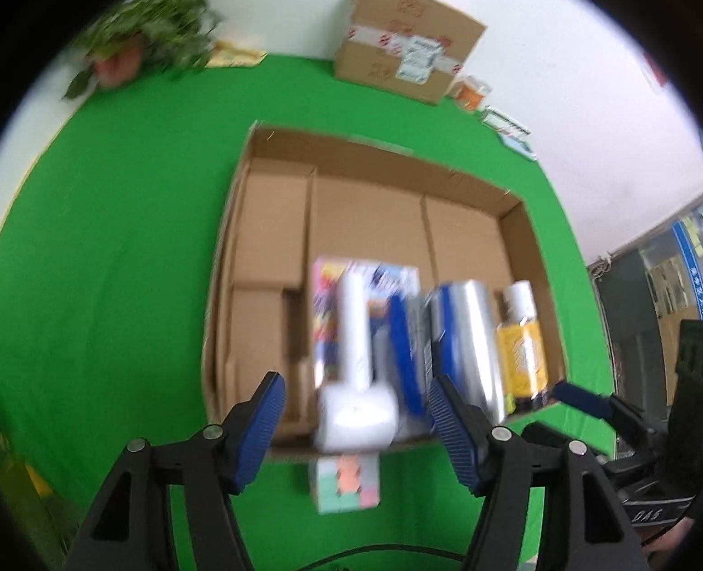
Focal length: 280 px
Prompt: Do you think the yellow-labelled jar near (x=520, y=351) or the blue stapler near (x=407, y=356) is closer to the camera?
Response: the blue stapler

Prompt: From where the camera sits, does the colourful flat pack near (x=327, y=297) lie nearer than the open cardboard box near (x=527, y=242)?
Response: yes

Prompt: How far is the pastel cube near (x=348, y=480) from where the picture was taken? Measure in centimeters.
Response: ~20.6 centimetres

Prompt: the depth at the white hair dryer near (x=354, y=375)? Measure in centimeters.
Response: ~22.1 centimetres

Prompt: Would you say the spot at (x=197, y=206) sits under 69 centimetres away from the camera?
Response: yes

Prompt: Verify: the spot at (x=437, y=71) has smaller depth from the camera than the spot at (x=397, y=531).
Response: no

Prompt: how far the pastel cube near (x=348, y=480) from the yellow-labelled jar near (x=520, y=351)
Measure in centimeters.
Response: ~23.6 centimetres

